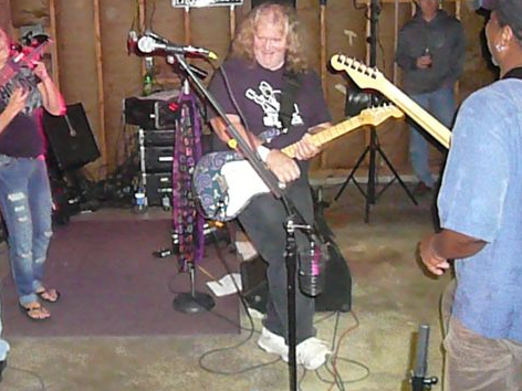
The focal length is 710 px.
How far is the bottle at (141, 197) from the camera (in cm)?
610.3
